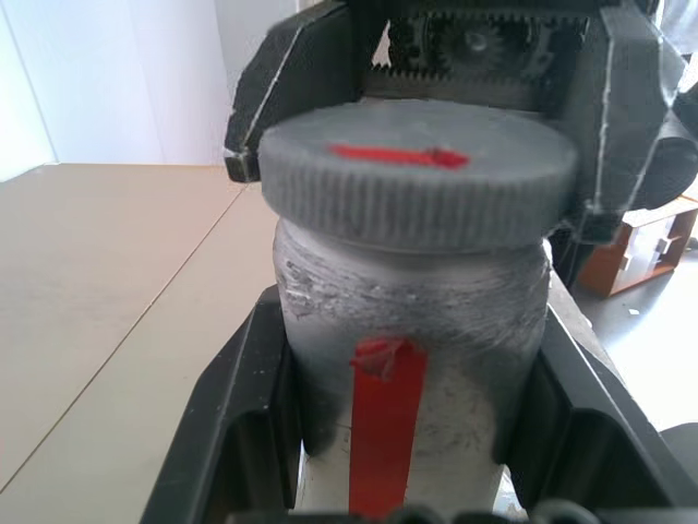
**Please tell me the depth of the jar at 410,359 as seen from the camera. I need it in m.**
0.057

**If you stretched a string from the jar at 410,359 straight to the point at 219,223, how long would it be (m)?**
0.509

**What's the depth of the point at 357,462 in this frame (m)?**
0.068

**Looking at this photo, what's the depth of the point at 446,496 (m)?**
0.072

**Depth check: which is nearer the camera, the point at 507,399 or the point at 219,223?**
point at 507,399

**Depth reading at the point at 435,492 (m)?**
0.072

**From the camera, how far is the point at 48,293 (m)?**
0.398

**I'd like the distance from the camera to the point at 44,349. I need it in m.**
0.331

